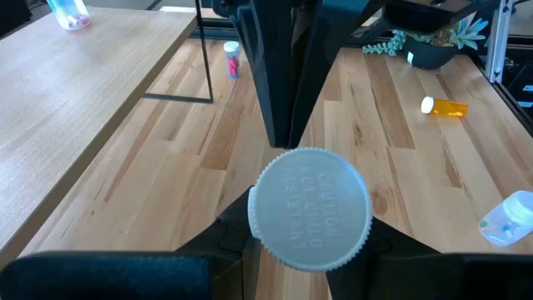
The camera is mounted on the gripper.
1. I need the width of the white cap near [310, 211].
2.7 centimeters
2. Depth of the bottle near [505, 225] from the viewer?
28.1 centimeters
3. What's the distance from my viewpoint to the white cap near [310, 211]?
6.1 centimeters
